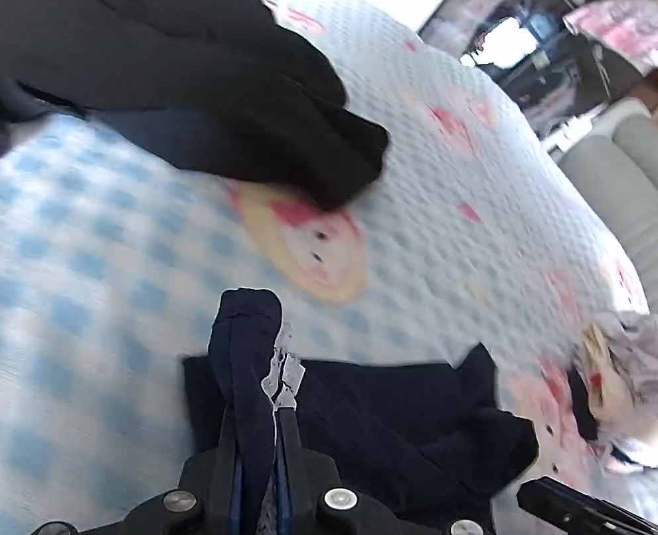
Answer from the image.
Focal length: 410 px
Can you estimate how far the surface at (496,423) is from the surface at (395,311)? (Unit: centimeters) around 9.6 centimeters
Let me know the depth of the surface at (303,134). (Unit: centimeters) around 26.2 centimeters
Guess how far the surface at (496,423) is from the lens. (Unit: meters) around 0.205 meters
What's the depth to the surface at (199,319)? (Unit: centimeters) around 16.8 centimeters
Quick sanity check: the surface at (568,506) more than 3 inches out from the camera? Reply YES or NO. YES
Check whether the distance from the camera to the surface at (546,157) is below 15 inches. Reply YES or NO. NO
